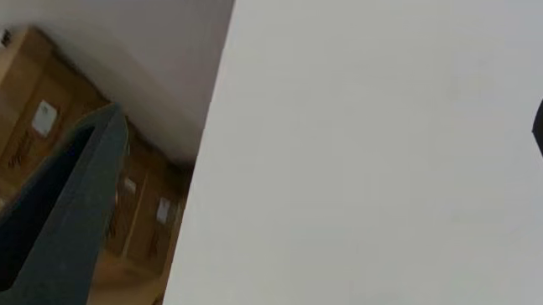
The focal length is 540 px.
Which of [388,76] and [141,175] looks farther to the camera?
[141,175]

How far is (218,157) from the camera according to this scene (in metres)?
0.44

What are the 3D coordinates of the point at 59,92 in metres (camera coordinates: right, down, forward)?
(-0.425, -0.121, 1.106)

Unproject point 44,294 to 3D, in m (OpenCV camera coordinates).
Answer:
(-0.033, 0.021, 0.081)

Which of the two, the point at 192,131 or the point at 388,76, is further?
the point at 192,131

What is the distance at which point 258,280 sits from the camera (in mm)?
363

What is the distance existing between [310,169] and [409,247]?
0.10 m

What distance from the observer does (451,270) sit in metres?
0.31

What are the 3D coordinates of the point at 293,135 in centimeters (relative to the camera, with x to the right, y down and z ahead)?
(1.8, -1.4, 42.1)

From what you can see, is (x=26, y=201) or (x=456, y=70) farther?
(x=456, y=70)

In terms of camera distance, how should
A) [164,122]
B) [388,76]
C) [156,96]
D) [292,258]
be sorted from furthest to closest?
[164,122] → [156,96] → [388,76] → [292,258]

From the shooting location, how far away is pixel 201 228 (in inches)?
16.13

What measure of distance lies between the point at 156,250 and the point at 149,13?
0.66 meters

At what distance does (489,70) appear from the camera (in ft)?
1.22

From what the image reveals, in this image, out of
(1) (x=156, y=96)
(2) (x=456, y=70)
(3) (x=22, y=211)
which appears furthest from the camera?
(1) (x=156, y=96)

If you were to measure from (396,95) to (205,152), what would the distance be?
0.16 m

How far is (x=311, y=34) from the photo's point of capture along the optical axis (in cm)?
47.6

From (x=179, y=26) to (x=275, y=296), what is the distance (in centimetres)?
69.8

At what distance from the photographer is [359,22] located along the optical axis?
1.499 ft

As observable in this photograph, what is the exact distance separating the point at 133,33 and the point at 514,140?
794mm

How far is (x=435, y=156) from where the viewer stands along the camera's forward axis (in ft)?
1.16

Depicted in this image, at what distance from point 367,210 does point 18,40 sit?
91.3 cm

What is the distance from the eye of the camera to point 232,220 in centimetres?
40.1
